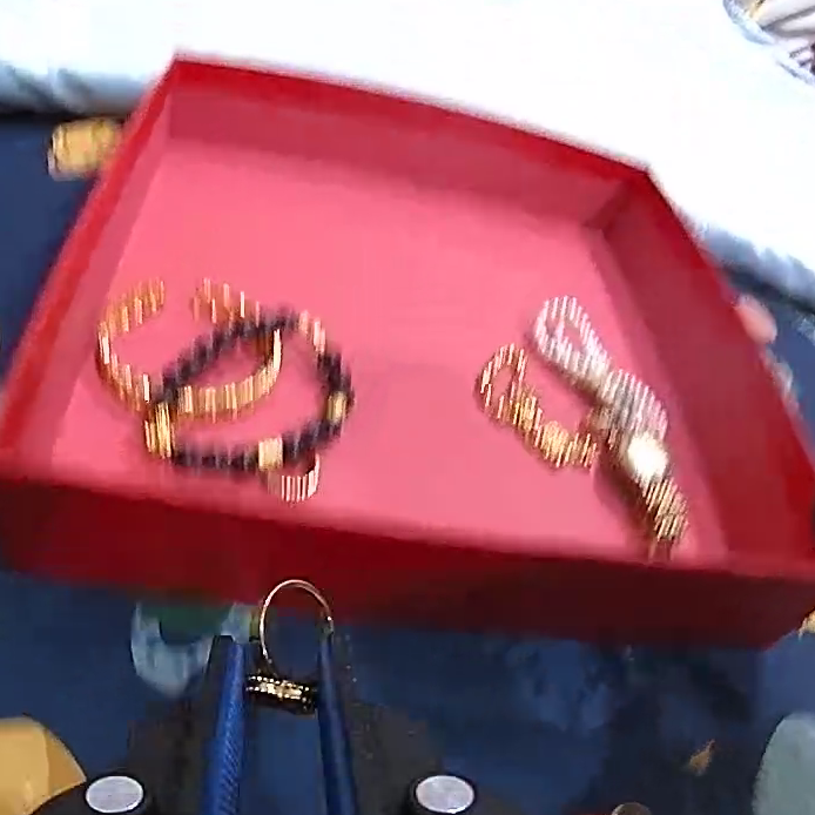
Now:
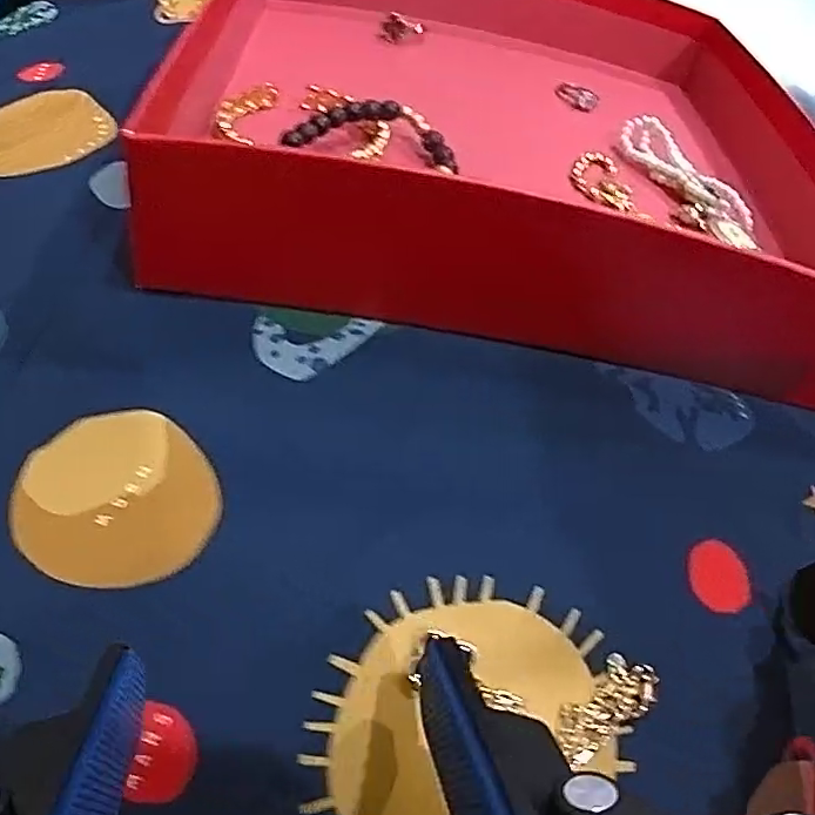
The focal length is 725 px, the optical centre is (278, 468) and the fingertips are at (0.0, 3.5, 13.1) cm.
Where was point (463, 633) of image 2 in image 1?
out of view
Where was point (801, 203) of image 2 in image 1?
[717, 398]
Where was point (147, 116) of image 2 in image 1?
[14, 402]
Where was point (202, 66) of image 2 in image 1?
[81, 283]
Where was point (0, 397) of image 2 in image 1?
out of view
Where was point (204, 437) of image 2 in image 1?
[81, 750]
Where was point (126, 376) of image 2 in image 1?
[2, 680]
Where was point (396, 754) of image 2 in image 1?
out of view
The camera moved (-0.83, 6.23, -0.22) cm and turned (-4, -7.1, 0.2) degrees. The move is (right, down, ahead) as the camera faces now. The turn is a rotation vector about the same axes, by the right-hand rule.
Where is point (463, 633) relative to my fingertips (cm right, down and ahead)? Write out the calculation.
Same point in image 1: out of view, so can't triangulate
Depth: about 14.3 cm
Right of the camera: about 3.8 cm
Down from the camera: about 3.4 cm
Offset = (right, down, depth) - fingertips = (3.8, 3.4, 14.3) - (0.0, 3.5, 13.1) = (3.8, -0.1, 1.2) cm
Between the fingers? maybe
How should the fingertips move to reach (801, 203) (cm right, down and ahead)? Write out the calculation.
Same point in image 1: (717, 398)
Lens distortion: too large to triangulate
Depth: about 21.9 cm
Right of the camera: about 20.9 cm
Down from the camera: about -10.6 cm
Offset = (right, down, depth) - fingertips = (20.9, -10.6, 21.9) - (0.0, 3.5, 13.1) = (20.9, -14.1, 8.8) cm
Between the fingers? no
